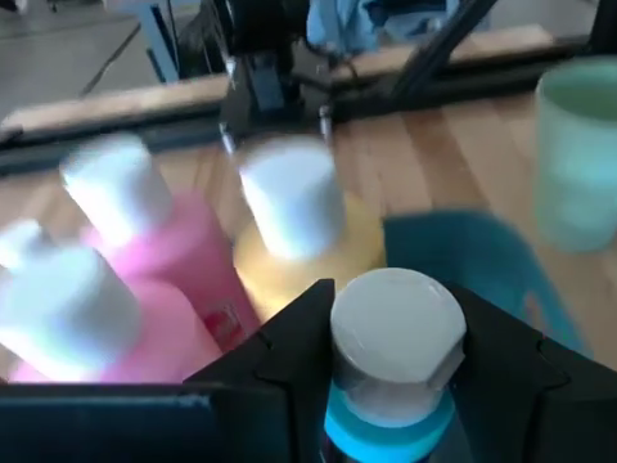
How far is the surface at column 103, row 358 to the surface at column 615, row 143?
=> 9.5in.
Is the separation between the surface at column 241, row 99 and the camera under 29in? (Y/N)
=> Y.
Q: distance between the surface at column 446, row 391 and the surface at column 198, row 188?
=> 14.5in.
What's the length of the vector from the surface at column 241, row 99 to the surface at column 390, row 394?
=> 17.9in.
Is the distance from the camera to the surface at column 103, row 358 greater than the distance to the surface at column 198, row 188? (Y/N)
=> N.
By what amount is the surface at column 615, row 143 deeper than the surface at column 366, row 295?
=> 4.6in.
